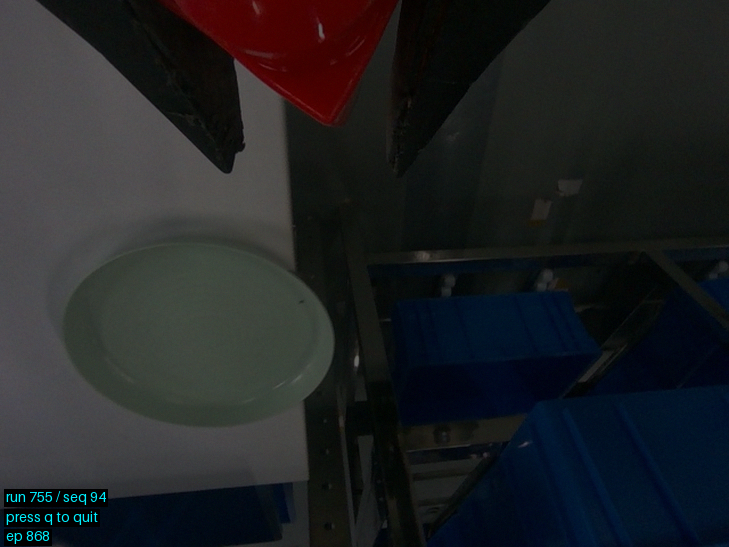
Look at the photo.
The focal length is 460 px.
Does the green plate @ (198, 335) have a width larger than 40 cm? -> No
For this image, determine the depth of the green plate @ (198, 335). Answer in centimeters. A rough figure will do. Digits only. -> 36
